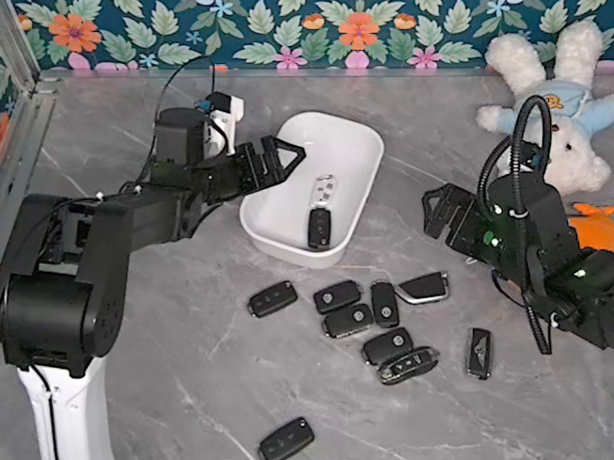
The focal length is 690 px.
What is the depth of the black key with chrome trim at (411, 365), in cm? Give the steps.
Actual span ≈ 8.8 cm
Edges: (380, 378), (442, 352)
Span in pixels = √((442 - 380)² + (378 - 352)²) = 67 px
Depth = focal length × actual span / span in pixels = 690 × 8.8 / 67 = 90.6 cm
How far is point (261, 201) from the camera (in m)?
1.04
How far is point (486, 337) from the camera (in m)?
0.90
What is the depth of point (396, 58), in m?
1.24
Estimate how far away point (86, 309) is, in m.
0.54
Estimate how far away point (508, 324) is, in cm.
93.7
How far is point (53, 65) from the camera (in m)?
1.26
